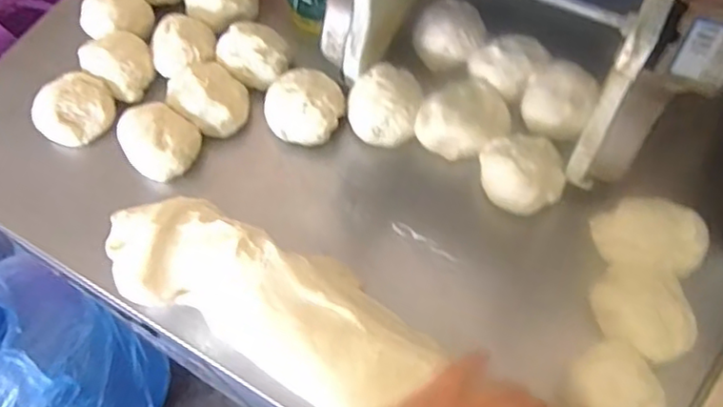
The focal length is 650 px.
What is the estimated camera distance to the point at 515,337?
849mm

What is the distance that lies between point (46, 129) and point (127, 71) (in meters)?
0.093

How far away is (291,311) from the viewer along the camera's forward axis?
46.7 centimetres

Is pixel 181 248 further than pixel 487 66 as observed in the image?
No

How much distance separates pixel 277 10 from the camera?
0.738 metres

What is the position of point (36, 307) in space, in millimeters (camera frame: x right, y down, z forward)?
(-484, 154, 951)

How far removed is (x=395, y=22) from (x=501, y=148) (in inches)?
6.50

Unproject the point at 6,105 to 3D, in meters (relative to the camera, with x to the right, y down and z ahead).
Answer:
(-0.370, -0.102, 0.660)

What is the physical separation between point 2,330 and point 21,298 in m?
0.051

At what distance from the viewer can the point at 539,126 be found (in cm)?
57.9

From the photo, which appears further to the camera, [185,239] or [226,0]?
[226,0]

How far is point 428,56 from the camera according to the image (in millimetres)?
618

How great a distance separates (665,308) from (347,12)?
0.346m

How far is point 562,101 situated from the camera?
22.51 inches

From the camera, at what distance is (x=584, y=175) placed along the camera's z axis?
53.5 cm

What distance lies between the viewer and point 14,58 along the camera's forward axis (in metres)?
0.673

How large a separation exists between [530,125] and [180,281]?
33.3 centimetres

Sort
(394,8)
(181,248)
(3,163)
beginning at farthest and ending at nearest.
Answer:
1. (3,163)
2. (394,8)
3. (181,248)

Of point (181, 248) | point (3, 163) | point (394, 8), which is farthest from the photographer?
point (3, 163)

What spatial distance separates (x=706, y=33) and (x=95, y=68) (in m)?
0.520

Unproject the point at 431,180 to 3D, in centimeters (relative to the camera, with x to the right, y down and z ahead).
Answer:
(6.7, -2.3, 62.8)

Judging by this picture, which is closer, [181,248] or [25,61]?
[181,248]

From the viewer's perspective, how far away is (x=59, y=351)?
940 mm
